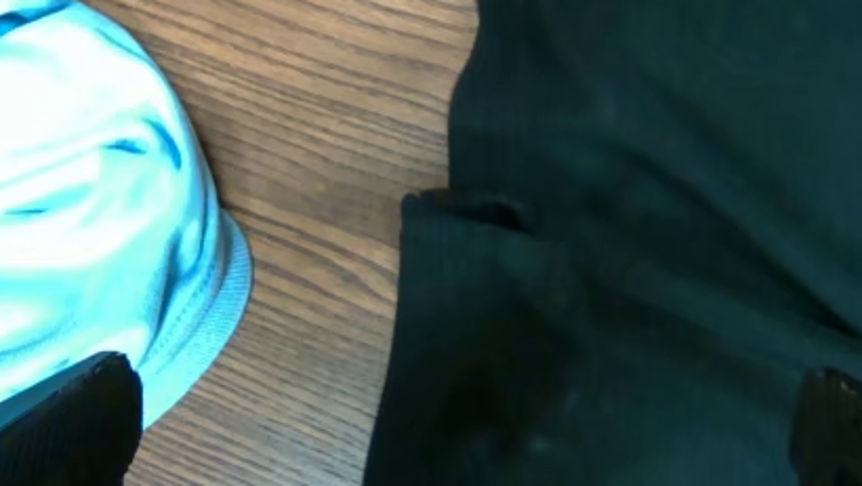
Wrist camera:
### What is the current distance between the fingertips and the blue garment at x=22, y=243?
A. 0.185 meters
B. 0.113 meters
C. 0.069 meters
A.

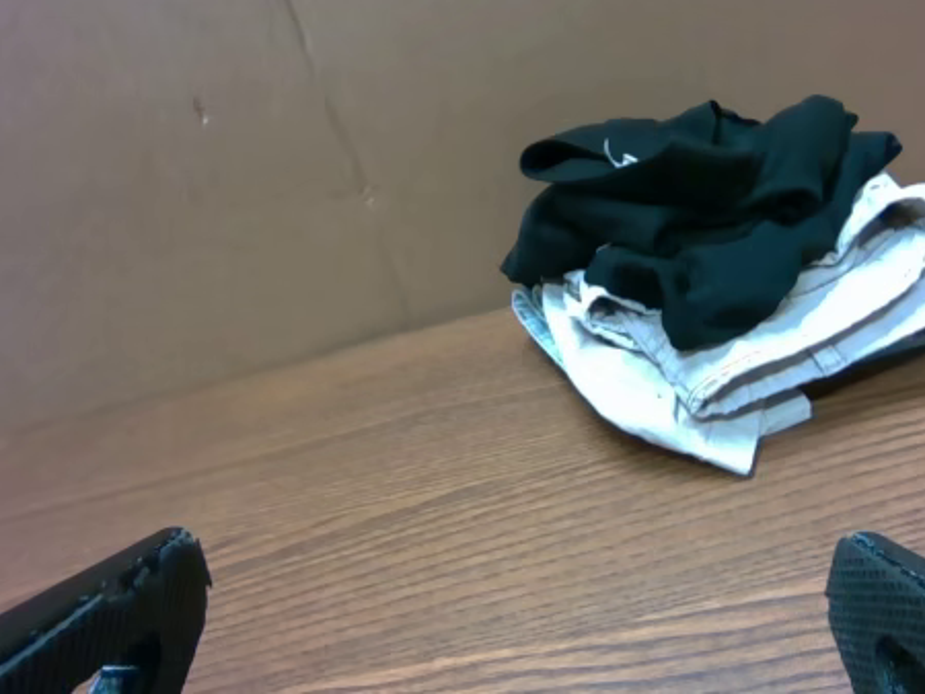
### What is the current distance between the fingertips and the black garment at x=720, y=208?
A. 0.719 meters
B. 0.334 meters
B.

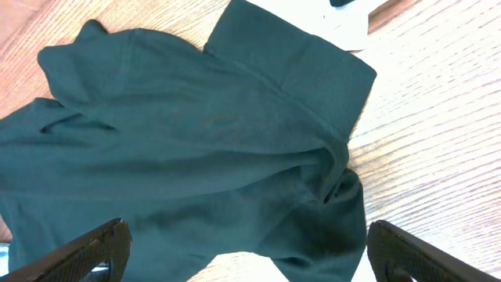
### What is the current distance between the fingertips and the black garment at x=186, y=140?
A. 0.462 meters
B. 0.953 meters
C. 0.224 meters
C.

